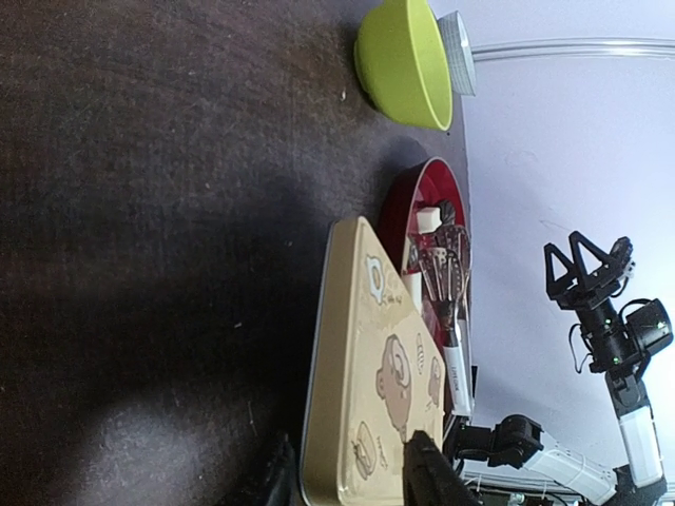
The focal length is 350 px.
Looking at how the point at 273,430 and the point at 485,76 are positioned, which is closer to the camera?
the point at 273,430

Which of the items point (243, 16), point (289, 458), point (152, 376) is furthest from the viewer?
point (243, 16)

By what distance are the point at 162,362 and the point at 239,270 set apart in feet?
0.16

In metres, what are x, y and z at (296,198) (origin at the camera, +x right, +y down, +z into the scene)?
(-0.025, -0.032, 0.173)

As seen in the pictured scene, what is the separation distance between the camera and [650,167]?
531mm

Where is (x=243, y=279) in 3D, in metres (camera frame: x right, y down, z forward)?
(-0.042, 0.007, 0.140)

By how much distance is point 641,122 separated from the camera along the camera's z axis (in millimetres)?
526

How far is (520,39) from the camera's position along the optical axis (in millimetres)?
592

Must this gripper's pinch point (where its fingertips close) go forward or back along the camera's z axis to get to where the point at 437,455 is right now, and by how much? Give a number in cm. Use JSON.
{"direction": "back", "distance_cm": 1.7}

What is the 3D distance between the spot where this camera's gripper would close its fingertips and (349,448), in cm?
0.2

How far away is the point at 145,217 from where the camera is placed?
10.0cm

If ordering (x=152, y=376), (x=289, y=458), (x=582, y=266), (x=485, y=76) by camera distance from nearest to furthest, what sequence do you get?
1. (x=289, y=458)
2. (x=152, y=376)
3. (x=582, y=266)
4. (x=485, y=76)

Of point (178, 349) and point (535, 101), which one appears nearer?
point (178, 349)

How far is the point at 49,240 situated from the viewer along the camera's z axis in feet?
0.23

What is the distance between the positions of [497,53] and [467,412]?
0.71 m

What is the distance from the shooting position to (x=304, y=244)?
0.585 ft

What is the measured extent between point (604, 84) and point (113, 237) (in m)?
0.86

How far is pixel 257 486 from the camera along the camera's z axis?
6.4 centimetres

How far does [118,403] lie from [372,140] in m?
0.23

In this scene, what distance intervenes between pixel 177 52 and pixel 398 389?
165mm

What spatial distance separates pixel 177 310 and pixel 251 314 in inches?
1.50

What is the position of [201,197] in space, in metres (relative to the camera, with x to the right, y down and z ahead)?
(-0.053, -0.024, 0.121)

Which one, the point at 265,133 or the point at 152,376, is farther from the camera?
the point at 265,133

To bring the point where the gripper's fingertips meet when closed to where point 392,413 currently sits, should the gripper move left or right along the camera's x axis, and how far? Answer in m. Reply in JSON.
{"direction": "right", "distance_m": 0.019}

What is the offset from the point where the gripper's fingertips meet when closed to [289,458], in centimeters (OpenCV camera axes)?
(-1.6, -0.4, -1.3)

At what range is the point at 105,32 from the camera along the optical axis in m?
0.08

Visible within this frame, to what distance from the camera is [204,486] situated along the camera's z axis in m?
0.11
